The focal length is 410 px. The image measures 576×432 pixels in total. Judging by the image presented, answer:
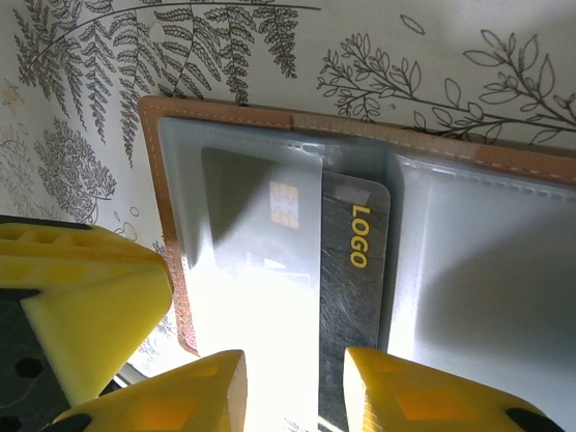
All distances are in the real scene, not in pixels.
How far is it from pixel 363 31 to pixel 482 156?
3.5 centimetres

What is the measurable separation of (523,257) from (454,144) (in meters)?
0.026

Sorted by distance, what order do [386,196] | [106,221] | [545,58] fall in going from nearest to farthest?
[545,58], [386,196], [106,221]

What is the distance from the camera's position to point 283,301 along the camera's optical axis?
127 mm

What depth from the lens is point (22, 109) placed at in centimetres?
19.7

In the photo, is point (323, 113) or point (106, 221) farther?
point (106, 221)

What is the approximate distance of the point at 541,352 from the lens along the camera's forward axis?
0.084 meters

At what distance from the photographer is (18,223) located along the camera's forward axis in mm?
139

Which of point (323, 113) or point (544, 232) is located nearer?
point (544, 232)

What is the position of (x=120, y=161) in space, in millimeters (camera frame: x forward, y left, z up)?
(159, 66, 22)

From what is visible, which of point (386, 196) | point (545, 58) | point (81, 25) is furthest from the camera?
point (81, 25)

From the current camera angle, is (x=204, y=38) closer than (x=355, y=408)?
No

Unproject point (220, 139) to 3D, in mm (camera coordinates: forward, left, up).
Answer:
(115, 19, 22)

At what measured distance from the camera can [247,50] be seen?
0.102m

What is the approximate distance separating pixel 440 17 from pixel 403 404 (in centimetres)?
6.9

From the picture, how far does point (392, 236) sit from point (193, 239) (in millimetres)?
76

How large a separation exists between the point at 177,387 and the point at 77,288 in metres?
0.049

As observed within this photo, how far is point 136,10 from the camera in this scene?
122 mm

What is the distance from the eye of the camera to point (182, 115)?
0.407 ft

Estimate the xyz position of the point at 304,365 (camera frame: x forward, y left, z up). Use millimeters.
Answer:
(135, -5, -50)

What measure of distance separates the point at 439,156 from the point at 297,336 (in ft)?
0.246

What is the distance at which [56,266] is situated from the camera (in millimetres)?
114

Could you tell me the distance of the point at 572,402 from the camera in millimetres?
84
